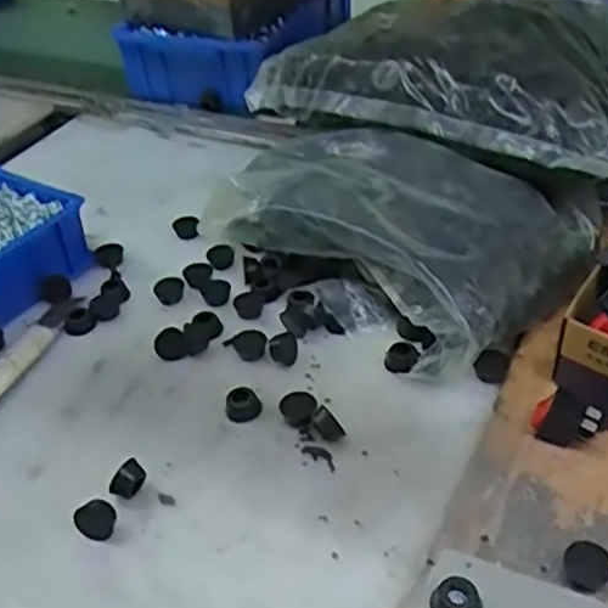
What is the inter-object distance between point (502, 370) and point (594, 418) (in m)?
0.08

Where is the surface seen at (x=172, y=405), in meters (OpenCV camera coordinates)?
(-0.092, 0.071, 0.536)

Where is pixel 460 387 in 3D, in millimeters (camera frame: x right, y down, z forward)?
(106, 57, 520)

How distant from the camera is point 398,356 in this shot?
536 millimetres

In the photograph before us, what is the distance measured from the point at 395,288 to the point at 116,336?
0.22 meters

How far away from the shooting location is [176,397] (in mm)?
543

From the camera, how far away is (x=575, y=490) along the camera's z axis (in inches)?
17.74

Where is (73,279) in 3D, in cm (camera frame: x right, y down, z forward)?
(-19.5, -2.1, 64.5)

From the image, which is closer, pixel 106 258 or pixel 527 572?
pixel 527 572

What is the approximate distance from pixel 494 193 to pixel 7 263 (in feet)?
1.23

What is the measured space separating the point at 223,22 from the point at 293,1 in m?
0.10

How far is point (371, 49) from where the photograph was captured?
638 millimetres

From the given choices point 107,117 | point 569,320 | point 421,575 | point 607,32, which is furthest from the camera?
point 107,117

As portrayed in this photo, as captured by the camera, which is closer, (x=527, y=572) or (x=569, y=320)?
(x=527, y=572)

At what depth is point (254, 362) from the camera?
560mm

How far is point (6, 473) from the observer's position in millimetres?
493

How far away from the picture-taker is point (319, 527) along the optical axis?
44.9 centimetres

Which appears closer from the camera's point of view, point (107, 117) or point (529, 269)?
point (529, 269)

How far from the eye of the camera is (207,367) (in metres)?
0.56

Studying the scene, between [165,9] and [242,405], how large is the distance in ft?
1.82

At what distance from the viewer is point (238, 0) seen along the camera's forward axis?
777 mm

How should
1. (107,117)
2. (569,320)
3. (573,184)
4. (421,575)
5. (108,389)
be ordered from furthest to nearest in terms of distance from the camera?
(107,117), (573,184), (108,389), (569,320), (421,575)

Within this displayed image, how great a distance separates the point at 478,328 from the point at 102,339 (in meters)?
0.29
